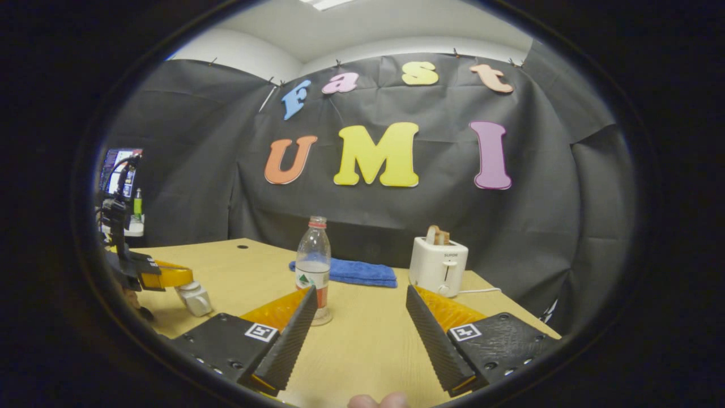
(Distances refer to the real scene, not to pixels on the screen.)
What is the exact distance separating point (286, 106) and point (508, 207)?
60.13 inches

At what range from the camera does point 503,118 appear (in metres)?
0.52

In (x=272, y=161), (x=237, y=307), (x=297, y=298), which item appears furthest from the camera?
(x=272, y=161)

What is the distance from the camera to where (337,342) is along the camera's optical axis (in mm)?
227

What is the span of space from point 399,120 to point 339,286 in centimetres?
79.7

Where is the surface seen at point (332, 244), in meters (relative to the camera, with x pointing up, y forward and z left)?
(-0.184, 0.788, 0.142)

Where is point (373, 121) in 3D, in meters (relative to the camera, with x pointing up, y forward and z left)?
(0.473, 0.779, -0.047)

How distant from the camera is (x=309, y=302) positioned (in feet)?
0.38

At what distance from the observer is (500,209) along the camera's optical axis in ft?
1.77

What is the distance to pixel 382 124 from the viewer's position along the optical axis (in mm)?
760

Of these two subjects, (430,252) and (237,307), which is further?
(430,252)

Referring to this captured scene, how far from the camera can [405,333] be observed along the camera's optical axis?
262 mm

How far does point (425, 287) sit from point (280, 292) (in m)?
0.38

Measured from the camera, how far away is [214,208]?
3.097ft

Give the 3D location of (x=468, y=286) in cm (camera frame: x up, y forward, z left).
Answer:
(-29.1, 47.2, -34.3)

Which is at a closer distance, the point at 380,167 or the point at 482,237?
the point at 482,237

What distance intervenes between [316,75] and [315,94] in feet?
1.08

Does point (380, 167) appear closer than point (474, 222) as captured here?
No

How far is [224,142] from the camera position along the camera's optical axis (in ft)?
3.13

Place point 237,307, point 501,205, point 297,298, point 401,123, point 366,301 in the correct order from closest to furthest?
point 297,298 → point 237,307 → point 366,301 → point 501,205 → point 401,123

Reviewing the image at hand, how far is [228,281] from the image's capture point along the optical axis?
1.176ft

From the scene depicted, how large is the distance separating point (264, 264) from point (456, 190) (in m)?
0.78

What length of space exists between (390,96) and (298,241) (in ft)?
3.20
